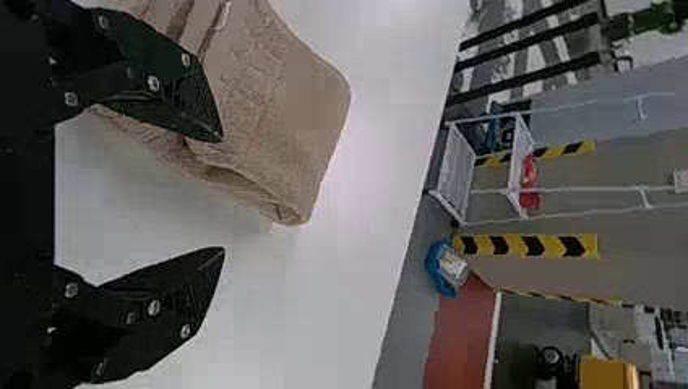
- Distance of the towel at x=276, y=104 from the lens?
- About 0.307 m from the camera.
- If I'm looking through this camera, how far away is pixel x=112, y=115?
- 0.241 m.
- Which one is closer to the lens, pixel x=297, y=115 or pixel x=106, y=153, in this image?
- Pixel x=106, y=153 is the nearer one.
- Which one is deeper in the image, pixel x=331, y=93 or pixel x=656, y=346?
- It's pixel x=656, y=346.
